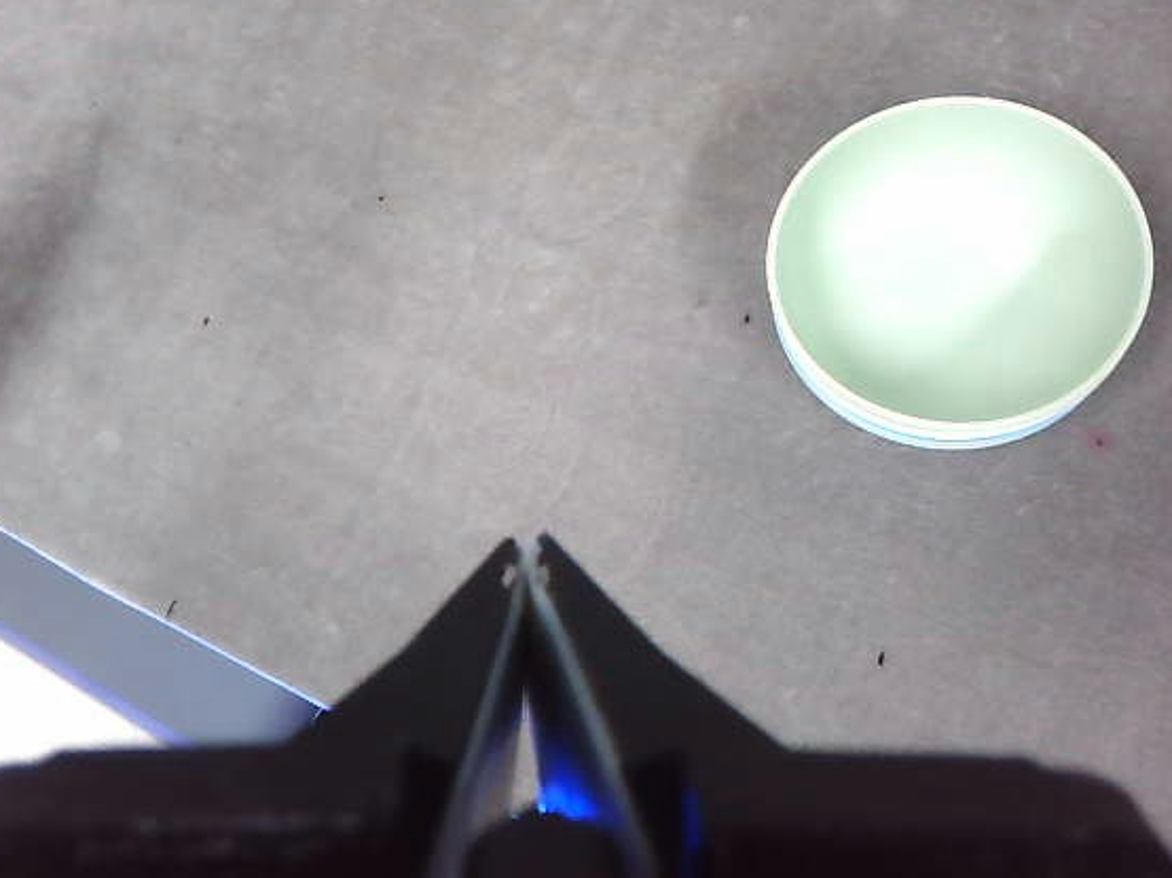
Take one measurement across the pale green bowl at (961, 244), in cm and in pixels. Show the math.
Actual size ≈ 13.8 cm
Opposite edges: (959, 98), (959, 445)
Size in pixels = 445 - 98 = 347 px
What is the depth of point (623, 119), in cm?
51.1
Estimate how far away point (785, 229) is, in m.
0.388
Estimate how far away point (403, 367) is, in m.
0.503
